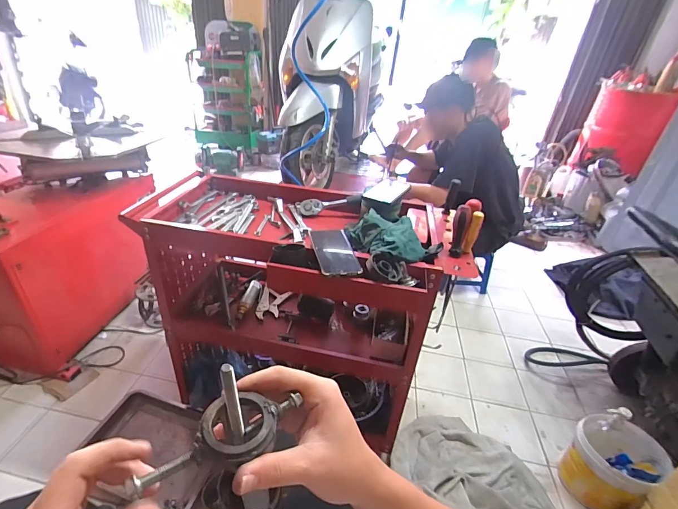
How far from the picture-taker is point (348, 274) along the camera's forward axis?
0.651 metres

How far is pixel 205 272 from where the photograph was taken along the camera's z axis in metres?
1.096

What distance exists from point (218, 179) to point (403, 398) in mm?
795

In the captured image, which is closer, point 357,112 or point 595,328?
point 595,328

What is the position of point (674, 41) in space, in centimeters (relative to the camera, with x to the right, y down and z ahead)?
(146.6, -93.3, 175.3)

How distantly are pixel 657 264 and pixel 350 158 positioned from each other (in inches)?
69.92

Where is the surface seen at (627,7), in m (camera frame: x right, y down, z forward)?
(1.430, -1.229, 1.977)

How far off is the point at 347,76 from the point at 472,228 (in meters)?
1.051

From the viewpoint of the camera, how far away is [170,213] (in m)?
0.876

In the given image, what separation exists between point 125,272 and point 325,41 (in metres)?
1.264

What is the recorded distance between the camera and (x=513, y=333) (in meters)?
1.565

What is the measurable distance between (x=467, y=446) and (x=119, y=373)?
45.82 inches

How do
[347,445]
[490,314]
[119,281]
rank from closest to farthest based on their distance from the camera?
[347,445], [119,281], [490,314]

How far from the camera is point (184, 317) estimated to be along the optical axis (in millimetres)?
966

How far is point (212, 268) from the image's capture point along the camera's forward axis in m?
1.133

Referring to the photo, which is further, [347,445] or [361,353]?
[361,353]

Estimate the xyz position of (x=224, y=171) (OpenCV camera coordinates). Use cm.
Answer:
(-91.3, -65.3, 277.1)

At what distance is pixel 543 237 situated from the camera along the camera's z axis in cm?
206.0

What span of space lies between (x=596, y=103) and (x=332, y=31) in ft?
5.216

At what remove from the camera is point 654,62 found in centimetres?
184.4

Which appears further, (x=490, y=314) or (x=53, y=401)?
(x=490, y=314)

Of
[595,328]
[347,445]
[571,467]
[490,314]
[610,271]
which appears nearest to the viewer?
[347,445]

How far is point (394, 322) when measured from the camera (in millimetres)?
983
